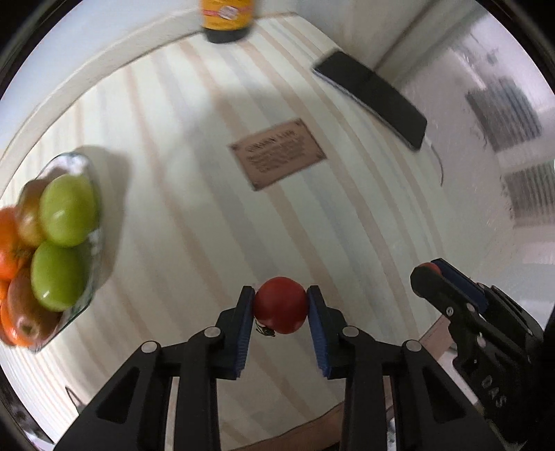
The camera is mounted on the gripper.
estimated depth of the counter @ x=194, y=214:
15.9 cm
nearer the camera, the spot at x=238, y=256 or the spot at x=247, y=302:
the spot at x=247, y=302
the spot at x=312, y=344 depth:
16.8 cm
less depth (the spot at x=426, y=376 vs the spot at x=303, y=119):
the spot at x=426, y=376
